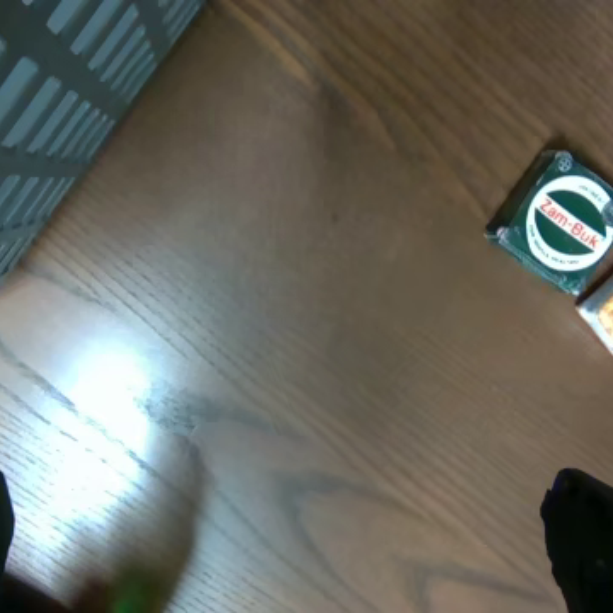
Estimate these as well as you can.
the dark green box physical width (centimetres): 6.6
